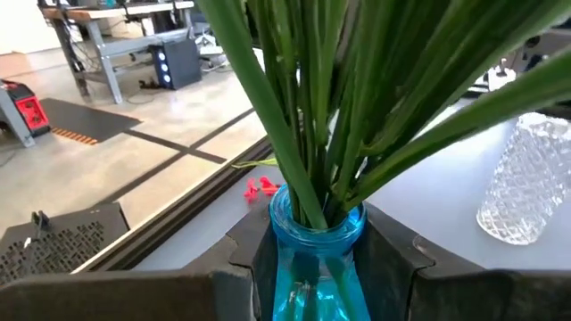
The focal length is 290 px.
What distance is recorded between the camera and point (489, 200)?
282 mm

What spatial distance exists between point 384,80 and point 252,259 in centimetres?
4.7

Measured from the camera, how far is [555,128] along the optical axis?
228 mm

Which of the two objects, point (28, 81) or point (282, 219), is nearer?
point (282, 219)

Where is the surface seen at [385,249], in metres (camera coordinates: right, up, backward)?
(0.024, -0.021, -0.070)

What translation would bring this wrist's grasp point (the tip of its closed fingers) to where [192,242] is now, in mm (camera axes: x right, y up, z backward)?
(-105, -60, -175)

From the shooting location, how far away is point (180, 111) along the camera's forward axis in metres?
2.58

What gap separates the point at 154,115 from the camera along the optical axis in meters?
2.51

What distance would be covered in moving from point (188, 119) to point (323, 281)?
2510mm

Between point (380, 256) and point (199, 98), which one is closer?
point (380, 256)

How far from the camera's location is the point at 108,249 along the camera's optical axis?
0.860 ft

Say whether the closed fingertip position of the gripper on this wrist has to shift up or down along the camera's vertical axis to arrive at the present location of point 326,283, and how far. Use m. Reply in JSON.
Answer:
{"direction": "down", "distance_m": 0.019}

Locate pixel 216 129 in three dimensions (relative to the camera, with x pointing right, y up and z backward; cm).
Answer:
(-56.5, 26.1, -226.6)

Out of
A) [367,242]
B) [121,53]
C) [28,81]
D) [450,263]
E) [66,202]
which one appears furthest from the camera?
[28,81]

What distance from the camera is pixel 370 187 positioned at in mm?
74

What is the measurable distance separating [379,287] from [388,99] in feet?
0.16

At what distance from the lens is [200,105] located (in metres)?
2.68

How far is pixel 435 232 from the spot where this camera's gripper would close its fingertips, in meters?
0.24

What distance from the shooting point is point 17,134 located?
2.04 metres

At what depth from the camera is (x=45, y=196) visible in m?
1.60

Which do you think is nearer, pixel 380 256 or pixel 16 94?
pixel 380 256

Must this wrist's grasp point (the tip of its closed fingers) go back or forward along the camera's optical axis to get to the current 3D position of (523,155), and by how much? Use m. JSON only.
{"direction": "forward", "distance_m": 0.133}

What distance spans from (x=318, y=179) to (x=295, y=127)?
1.7 centimetres

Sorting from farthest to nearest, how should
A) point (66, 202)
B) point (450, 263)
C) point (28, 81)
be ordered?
point (28, 81) > point (66, 202) > point (450, 263)

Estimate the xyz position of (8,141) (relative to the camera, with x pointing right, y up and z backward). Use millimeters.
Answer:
(-2082, 162, -2127)

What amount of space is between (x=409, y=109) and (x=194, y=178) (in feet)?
5.75

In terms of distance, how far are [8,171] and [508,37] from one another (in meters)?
2.52
